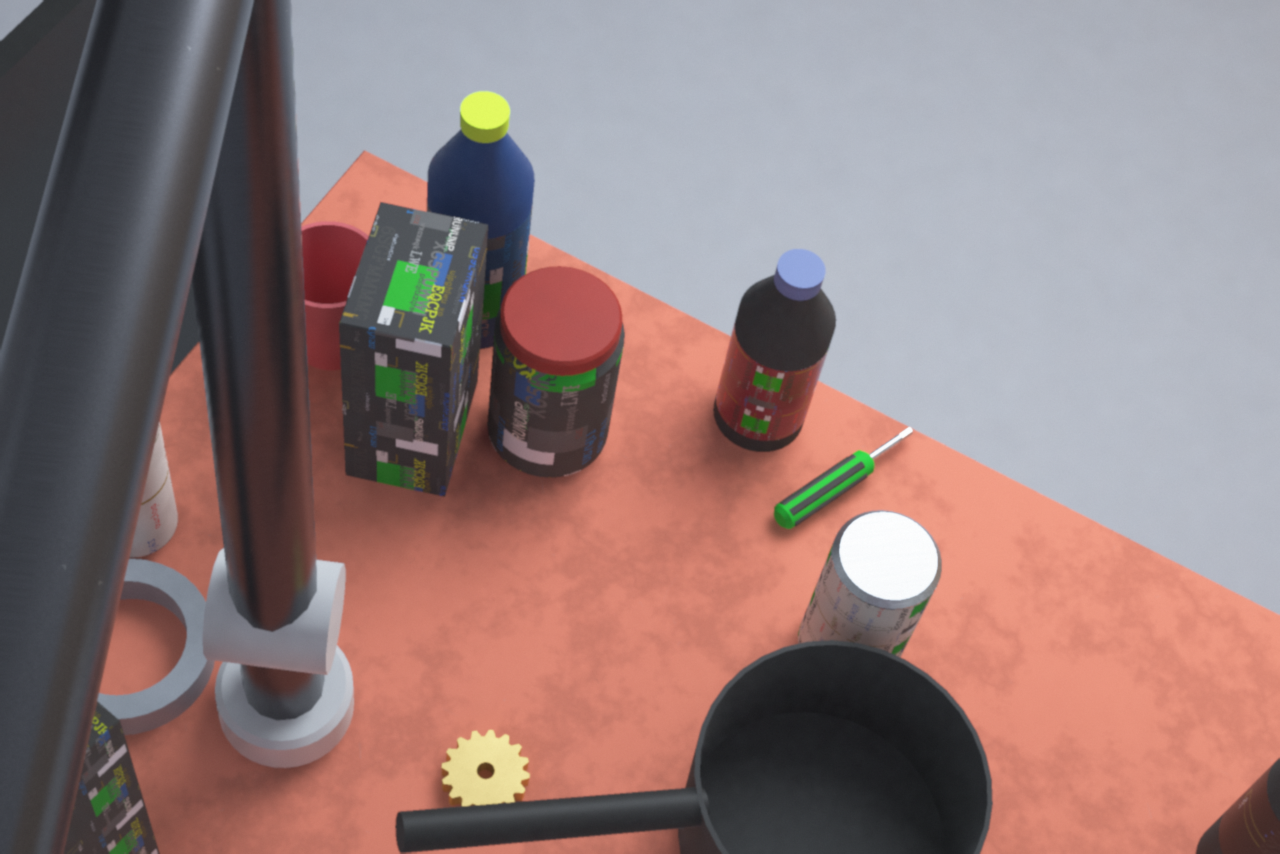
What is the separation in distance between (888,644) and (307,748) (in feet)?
1.15

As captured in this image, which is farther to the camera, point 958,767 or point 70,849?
point 958,767

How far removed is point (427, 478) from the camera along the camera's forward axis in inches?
48.71

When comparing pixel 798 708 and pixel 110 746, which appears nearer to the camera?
pixel 110 746

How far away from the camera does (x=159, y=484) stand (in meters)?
1.15

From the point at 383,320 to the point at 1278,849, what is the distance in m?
0.59

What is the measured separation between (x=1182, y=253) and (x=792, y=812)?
135.4 cm

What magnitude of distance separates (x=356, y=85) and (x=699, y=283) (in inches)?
19.29

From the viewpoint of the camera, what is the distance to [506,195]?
1.20 meters

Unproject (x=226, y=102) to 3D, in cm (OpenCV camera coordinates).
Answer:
(-12.8, -10.1, 59.3)

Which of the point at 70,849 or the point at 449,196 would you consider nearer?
the point at 70,849

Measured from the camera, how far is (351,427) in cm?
120.2

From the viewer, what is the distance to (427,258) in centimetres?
114.0

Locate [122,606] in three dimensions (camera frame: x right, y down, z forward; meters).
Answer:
(-0.321, 0.111, 1.188)

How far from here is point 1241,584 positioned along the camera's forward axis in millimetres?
2068

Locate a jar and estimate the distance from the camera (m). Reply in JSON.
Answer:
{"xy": [554, 371], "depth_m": 1.164}

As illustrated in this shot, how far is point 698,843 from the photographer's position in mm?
1082

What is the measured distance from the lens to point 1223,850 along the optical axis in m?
1.13

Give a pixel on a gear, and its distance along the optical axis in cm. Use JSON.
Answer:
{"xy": [479, 760], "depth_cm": 114.5}
